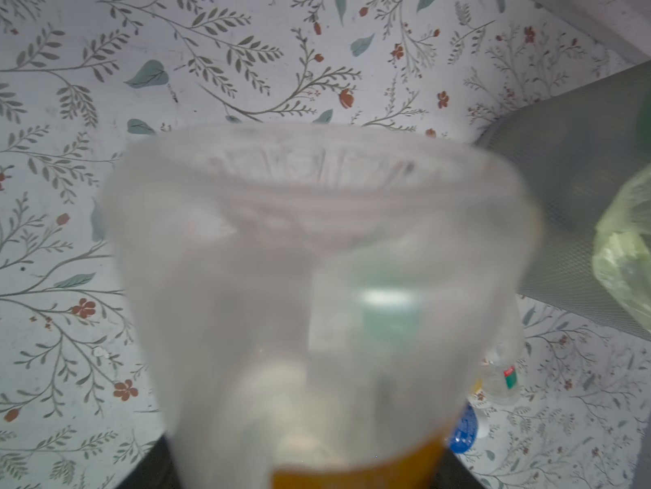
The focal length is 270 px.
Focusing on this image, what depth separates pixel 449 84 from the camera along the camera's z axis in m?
0.313

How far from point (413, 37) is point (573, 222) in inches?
8.65

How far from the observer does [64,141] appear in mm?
189

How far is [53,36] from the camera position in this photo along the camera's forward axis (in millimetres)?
180

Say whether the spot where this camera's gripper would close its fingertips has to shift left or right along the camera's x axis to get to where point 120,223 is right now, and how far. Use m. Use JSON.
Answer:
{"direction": "left", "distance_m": 0.157}

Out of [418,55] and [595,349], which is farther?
[595,349]

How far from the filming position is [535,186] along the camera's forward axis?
0.268 meters

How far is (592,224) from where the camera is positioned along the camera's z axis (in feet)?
0.747

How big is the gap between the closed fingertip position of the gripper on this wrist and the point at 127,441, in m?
0.245

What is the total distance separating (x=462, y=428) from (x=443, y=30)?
38.9cm

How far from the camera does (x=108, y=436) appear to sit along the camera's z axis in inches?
8.82

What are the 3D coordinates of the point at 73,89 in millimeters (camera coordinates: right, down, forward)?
(-190, -110, 188)

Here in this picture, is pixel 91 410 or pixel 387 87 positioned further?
pixel 387 87

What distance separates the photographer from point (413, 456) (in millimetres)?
69

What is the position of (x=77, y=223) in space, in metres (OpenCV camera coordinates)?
(-0.196, -0.016, 0.199)

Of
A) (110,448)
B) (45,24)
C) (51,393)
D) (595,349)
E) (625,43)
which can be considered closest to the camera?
(45,24)

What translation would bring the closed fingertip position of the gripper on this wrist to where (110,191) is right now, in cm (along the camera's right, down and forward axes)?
(-16.3, -9.0, 11.0)

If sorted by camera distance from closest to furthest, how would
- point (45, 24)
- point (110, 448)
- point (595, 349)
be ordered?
1. point (45, 24)
2. point (110, 448)
3. point (595, 349)

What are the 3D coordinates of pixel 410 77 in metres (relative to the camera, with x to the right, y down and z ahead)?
(0.087, -0.164, 0.294)

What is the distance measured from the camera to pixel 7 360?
7.50 inches

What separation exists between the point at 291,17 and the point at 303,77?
4.7cm

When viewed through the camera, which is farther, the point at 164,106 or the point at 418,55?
the point at 418,55

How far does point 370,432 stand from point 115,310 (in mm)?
232

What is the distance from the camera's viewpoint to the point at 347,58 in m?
0.266

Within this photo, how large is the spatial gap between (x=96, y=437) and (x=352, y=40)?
41.1cm

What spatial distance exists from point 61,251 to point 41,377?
3.86 inches

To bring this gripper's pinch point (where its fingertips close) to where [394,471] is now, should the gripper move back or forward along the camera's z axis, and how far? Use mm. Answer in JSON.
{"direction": "back", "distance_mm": 30}
